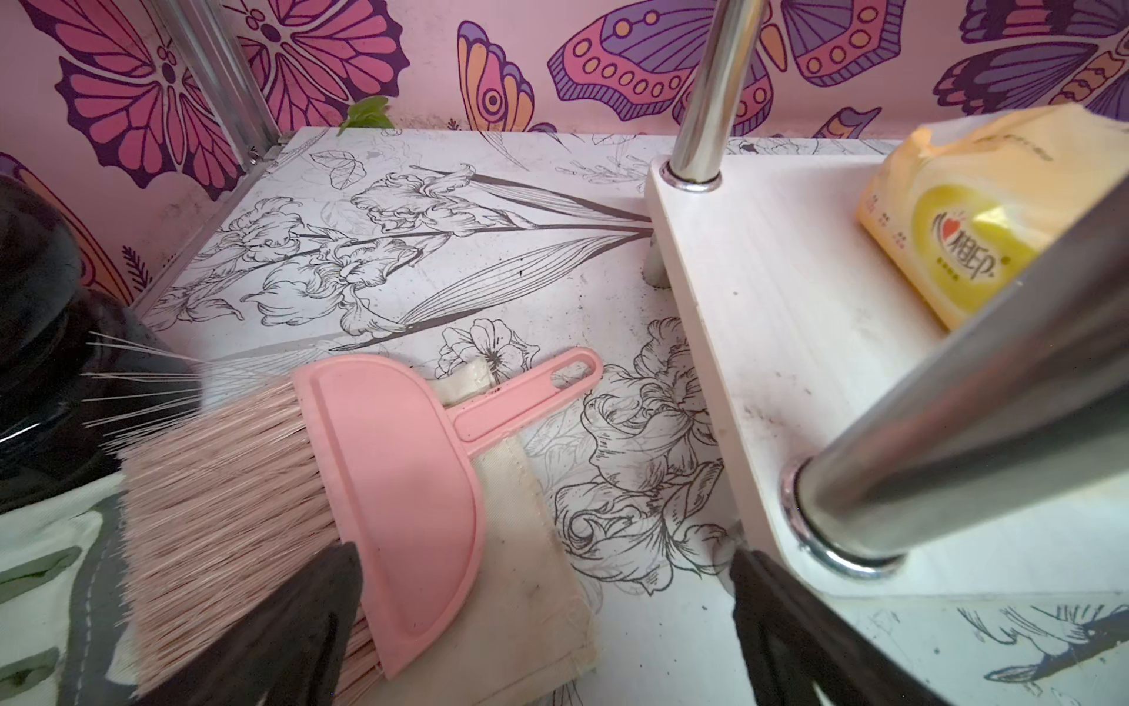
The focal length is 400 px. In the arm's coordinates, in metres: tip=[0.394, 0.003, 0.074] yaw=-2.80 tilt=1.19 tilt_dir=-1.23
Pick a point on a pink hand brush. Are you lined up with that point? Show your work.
Pink hand brush: at (338, 457)
Where the gripper would land if lowered vertically: (545, 615)
Offset right in the picture ~ -0.083 m
Offset up in the picture ~ 0.049 m
Picture right, in the arm's axes = (cos(yaw), sin(yaw)) = (cos(-2.80), sin(-2.80)) = (-0.942, -0.335)
Picture up, in the arm's axes = (-sin(yaw), cos(yaw)) = (0.335, -0.942)
Move = offset right * picture right + offset up * picture up = -0.083 * (-0.942, -0.335) + 0.049 * (0.335, -0.942) = (0.095, -0.018) m
Target = tip + move = (0.394, 0.003) + (0.095, -0.018) = (0.489, -0.015) m
Length of the move = sqrt(0.095**2 + (-0.018)**2) = 0.097 m
Lined up (within 0.02 m)? 0.097 >= 0.02, so no
